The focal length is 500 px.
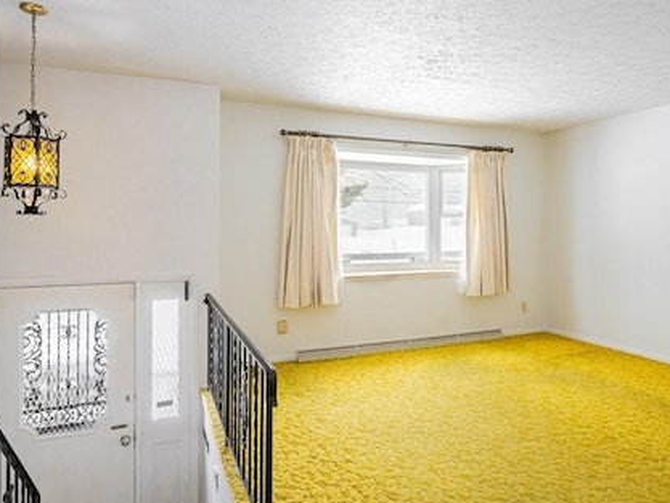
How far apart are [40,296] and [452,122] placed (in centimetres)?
401

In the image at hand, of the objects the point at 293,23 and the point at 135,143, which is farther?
the point at 135,143

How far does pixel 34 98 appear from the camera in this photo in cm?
341

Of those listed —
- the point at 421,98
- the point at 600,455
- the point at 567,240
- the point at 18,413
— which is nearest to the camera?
the point at 600,455

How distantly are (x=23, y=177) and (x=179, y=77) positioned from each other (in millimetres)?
1498

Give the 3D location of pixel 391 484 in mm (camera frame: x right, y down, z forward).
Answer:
(283, 1151, 2522)

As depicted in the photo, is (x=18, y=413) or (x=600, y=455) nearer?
(x=600, y=455)

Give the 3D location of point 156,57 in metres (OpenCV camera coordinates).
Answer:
(-1.17, -1.28, 3.24)

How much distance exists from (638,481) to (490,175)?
346cm

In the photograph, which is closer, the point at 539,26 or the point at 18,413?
the point at 539,26

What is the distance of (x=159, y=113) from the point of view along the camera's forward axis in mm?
3744

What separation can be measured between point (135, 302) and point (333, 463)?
75.2 inches

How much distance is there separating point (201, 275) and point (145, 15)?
191 centimetres

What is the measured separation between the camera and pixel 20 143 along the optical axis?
8.46ft

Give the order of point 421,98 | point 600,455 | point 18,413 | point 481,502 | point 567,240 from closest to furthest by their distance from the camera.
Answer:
point 481,502 → point 600,455 → point 18,413 → point 421,98 → point 567,240

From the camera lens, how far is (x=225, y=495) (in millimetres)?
2765

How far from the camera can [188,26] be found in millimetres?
2739

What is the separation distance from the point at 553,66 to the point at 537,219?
273 cm

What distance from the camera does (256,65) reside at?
11.1 feet

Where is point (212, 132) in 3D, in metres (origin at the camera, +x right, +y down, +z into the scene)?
(-0.95, -0.94, 3.89)

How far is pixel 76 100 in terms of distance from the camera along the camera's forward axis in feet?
11.6

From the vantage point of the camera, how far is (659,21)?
258 cm

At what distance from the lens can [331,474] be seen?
2.62 m
